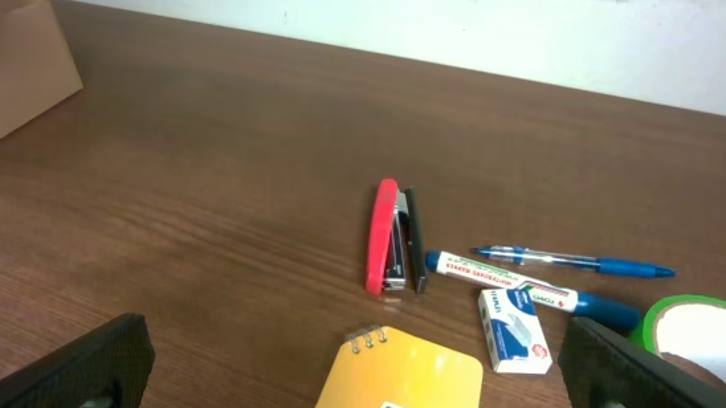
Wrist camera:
1. The distance from the gripper fingertips to the blue pen at x=516, y=256 is what in millimeters?
Roughly 253 mm.
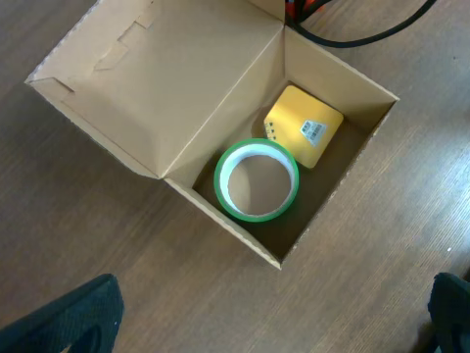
2. The distance from the gripper fingertips to the yellow notepad at x=302, y=122 is what in millimeters?
Roughly 303 mm.
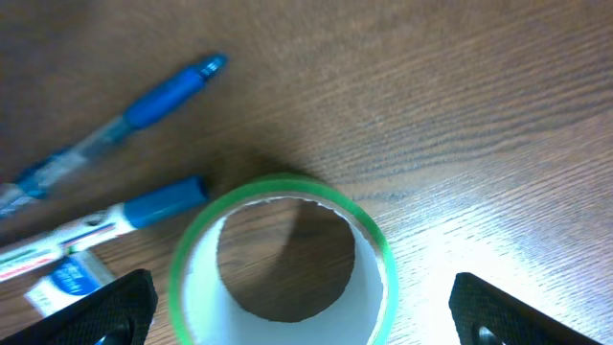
3. The distance from the gripper fingertips to the hollow green tape roll at x=212, y=321 is what in millimeters?
Roughly 65 mm.
